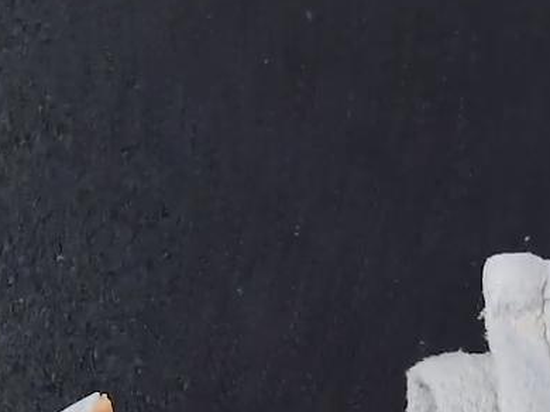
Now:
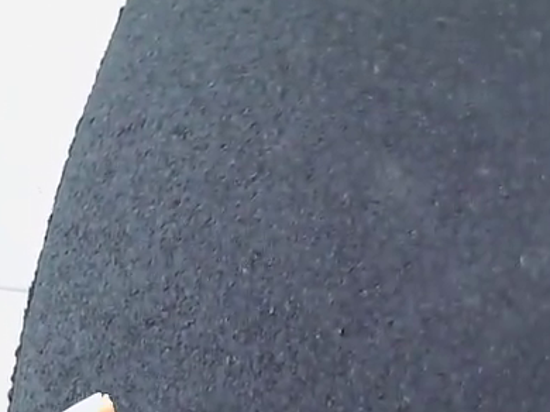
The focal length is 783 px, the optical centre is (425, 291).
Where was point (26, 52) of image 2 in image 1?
out of view
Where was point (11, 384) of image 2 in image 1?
out of view
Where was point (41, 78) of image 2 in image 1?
out of view
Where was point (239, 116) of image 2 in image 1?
out of view
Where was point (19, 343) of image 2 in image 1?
out of view
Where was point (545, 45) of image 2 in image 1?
out of view
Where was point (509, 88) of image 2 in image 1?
out of view
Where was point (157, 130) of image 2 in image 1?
out of view
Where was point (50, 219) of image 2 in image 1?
out of view
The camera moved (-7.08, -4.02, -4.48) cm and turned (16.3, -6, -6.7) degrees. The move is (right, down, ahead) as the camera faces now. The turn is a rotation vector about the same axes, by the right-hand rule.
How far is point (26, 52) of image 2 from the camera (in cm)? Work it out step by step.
Match in image 1: out of view, so can't triangulate
Estimated depth ≈ 28.1 cm
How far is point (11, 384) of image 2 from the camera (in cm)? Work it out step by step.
Match in image 1: out of view, so can't triangulate
Estimated depth ≈ 22.8 cm
